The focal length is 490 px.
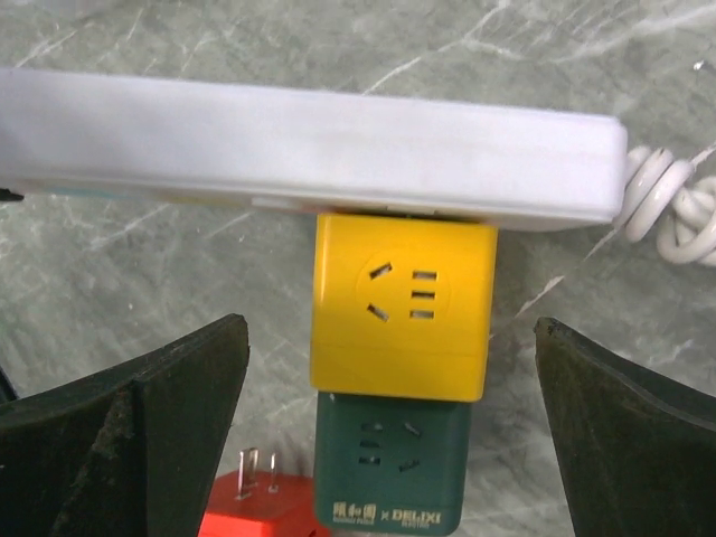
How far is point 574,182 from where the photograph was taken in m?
0.128

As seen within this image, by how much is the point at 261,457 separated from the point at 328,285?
0.160 m

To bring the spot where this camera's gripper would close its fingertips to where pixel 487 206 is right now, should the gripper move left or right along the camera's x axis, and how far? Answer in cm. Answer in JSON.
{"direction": "right", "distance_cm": 2.6}

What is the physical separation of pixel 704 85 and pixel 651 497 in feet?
0.590

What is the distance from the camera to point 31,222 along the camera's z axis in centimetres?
34.0

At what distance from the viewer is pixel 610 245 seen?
19.7cm

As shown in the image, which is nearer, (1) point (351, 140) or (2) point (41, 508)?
(2) point (41, 508)

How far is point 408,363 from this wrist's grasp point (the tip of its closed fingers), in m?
0.014

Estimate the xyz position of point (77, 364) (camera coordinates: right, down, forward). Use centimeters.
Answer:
(-17.7, 6.1, 32.7)

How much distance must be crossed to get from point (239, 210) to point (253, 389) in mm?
98

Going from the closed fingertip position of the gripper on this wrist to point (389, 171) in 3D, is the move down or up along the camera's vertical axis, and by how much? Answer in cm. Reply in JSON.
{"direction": "up", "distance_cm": 4.5}

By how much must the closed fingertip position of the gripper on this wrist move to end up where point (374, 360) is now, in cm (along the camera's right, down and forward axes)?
(-0.5, 1.1, 0.5)

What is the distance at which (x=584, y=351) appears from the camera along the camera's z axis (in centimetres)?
10.6

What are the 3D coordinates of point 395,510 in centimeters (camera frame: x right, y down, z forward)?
(1.4, 8.6, 17.1)

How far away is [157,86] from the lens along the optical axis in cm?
13.7

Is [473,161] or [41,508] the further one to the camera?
[473,161]

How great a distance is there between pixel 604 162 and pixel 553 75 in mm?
97

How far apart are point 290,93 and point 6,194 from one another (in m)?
0.113

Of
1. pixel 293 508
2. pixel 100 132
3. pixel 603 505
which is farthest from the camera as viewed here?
pixel 293 508

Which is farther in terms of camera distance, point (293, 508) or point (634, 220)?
point (293, 508)

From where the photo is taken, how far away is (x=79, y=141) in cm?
14.0

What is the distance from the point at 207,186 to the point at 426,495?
12.5 cm

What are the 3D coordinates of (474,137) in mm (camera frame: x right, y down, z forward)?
(32, -36, 130)

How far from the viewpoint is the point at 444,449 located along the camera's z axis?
16.6 cm

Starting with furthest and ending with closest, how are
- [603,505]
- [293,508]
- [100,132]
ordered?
[293,508]
[100,132]
[603,505]

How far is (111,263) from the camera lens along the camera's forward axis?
12.31 inches

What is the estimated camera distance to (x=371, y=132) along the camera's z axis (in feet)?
0.436
